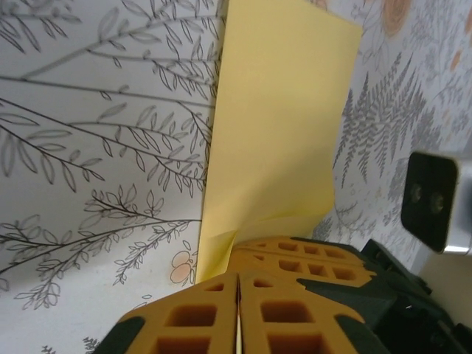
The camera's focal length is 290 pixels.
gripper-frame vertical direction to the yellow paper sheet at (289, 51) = up
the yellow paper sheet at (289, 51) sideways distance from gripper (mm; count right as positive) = 21
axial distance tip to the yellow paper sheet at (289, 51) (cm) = 6.3
